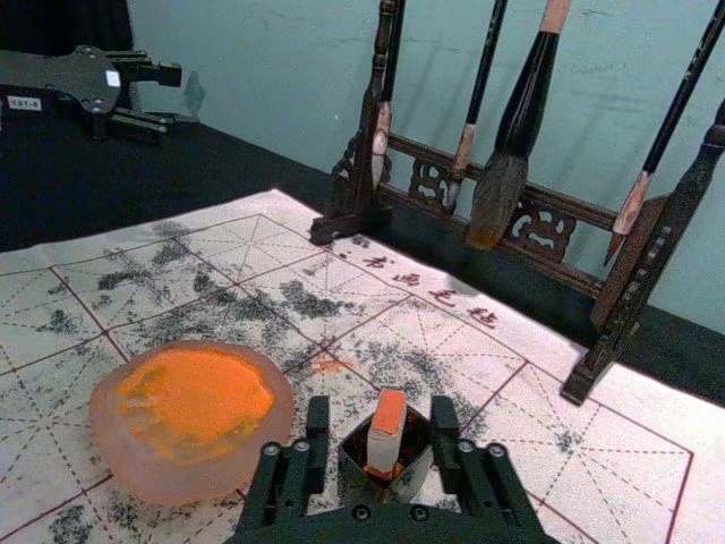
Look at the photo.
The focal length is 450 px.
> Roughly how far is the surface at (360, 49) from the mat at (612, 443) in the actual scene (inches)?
18.3
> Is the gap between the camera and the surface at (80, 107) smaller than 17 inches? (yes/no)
yes
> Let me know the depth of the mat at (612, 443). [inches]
9.9
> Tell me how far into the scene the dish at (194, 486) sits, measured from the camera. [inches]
7.5
